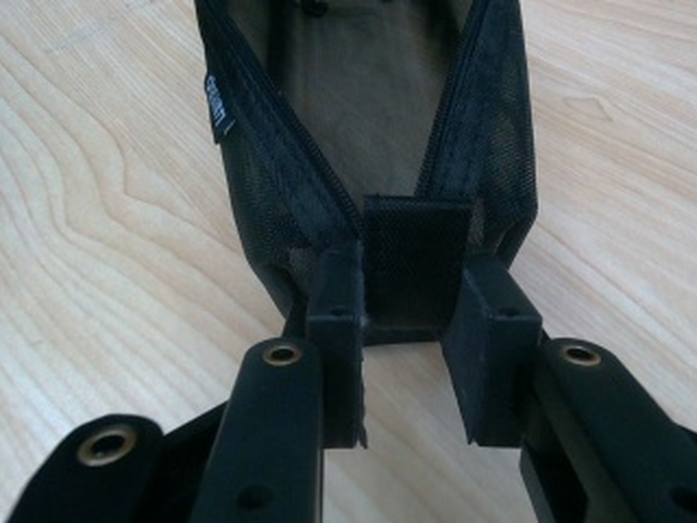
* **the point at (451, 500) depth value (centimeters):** 13
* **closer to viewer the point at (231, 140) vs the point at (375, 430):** point at (231, 140)
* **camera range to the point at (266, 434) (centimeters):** 6
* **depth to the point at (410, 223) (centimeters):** 8
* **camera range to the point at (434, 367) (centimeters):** 15
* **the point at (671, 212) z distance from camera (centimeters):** 17
